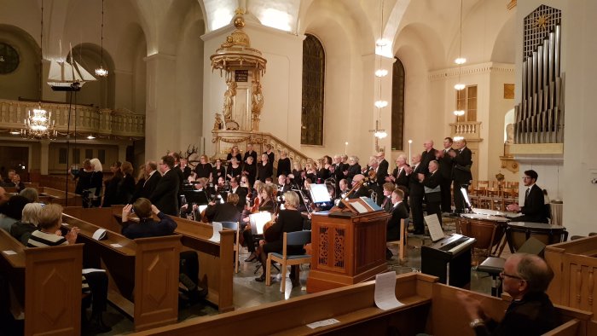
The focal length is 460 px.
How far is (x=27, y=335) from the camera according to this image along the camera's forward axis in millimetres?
3652

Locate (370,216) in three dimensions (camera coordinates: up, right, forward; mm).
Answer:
(-566, 847, 5367)

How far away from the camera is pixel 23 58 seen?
19.3 metres

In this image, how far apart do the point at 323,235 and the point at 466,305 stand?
260 cm

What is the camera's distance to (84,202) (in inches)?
370

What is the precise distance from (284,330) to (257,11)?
1364cm

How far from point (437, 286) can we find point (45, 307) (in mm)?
3097

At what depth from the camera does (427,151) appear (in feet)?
30.3

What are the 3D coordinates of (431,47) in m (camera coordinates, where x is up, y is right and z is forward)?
(5.36, 5.92, 20.27)

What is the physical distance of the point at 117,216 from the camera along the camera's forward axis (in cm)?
754

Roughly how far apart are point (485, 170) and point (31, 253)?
709 inches

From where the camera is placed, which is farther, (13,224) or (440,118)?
(440,118)

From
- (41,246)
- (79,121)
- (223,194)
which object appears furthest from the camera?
(79,121)

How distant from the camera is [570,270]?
3984 millimetres

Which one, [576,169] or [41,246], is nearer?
[41,246]

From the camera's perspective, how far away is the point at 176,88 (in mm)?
18328

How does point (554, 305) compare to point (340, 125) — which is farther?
point (340, 125)

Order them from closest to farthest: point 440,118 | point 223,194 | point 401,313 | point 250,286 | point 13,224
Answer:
1. point 401,313
2. point 13,224
3. point 250,286
4. point 223,194
5. point 440,118

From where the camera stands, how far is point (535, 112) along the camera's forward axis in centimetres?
864

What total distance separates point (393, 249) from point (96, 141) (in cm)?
1551

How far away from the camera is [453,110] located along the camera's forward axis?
1998cm

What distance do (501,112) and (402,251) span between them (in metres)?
14.1

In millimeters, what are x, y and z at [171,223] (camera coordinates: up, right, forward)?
(-588, -1333, 4805)
